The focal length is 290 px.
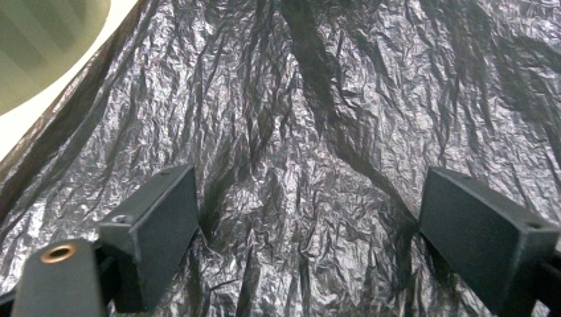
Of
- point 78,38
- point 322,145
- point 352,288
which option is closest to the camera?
point 352,288

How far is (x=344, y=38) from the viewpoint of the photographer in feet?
0.466

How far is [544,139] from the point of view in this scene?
116 millimetres

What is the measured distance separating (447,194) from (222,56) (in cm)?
11.1

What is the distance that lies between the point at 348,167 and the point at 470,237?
1.95 inches

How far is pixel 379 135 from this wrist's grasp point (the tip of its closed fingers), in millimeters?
37

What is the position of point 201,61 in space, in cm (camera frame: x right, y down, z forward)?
(-3.7, -4.6, 13.6)

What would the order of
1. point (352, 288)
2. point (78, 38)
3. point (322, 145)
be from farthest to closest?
point (78, 38) > point (322, 145) > point (352, 288)

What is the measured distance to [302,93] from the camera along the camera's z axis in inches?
4.99

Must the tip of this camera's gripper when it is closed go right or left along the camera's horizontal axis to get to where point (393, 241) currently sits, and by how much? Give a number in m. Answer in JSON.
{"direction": "right", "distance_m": 0.030}

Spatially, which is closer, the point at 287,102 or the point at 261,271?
the point at 261,271

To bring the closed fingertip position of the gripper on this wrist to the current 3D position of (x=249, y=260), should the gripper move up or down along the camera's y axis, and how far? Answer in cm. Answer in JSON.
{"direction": "down", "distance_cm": 2.6}

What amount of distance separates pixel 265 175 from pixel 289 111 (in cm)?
3.1

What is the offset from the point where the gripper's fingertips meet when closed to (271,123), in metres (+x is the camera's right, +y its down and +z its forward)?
(-0.012, -0.023, 0.007)

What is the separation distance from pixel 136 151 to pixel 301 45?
89mm

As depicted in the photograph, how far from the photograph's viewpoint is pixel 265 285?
0.092 m

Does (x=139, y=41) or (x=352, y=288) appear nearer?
(x=352, y=288)

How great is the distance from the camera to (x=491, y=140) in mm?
116

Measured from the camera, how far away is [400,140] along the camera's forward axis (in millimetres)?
116

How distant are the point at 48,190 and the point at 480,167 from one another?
0.165 meters

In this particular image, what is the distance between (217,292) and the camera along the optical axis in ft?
0.298

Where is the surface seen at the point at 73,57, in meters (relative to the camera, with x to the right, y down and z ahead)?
(-0.100, -0.049, 0.138)

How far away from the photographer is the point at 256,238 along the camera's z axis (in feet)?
0.323

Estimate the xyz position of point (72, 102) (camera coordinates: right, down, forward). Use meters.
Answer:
(-0.091, -0.025, 0.125)

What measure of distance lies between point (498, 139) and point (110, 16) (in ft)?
0.640

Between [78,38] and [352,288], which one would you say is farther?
[78,38]

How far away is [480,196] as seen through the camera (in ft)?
0.212
